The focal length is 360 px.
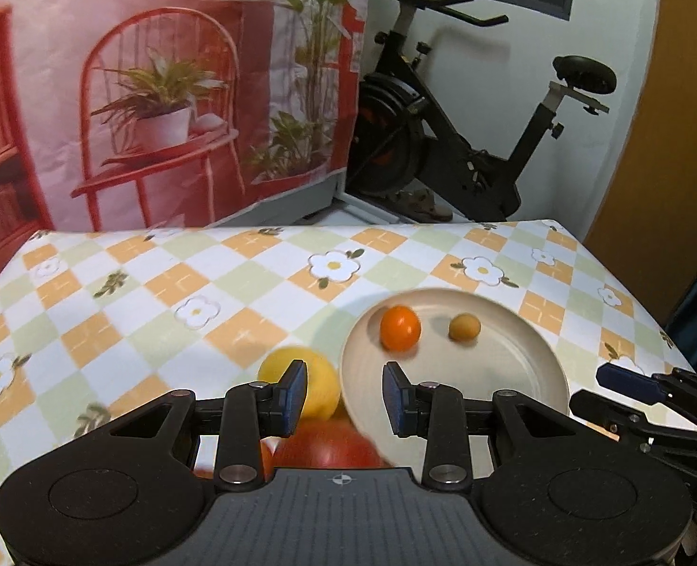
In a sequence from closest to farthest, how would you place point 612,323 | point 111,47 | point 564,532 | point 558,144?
1. point 564,532
2. point 612,323
3. point 111,47
4. point 558,144

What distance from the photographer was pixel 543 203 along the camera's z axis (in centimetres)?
127.6

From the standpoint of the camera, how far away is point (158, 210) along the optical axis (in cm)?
77.2

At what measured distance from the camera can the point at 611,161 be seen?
1005 mm

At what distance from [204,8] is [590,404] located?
0.92 metres

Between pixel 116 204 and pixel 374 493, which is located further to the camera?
pixel 116 204

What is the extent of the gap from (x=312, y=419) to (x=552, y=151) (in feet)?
4.55

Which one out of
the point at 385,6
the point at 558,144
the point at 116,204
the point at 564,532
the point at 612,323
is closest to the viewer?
the point at 564,532

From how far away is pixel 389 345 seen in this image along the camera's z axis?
29.3cm

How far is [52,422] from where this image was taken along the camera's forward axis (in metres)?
0.20

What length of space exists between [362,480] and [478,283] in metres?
0.37

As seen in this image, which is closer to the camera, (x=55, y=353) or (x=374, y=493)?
(x=374, y=493)

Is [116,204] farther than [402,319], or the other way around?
[116,204]

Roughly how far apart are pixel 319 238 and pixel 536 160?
1.19 m

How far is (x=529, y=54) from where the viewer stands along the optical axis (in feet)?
3.28

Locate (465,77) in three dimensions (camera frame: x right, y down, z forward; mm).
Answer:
(474, -827, 1214)

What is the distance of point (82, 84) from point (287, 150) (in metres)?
0.66

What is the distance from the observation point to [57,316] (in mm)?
285

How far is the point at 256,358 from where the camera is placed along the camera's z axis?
0.29 m

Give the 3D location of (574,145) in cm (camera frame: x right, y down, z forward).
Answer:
(86.4, -52.5, 108.9)

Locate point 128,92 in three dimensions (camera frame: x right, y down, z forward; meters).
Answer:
(-0.455, -0.397, 0.558)

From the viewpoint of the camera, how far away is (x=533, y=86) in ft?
3.48

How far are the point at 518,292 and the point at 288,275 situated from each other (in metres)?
0.27
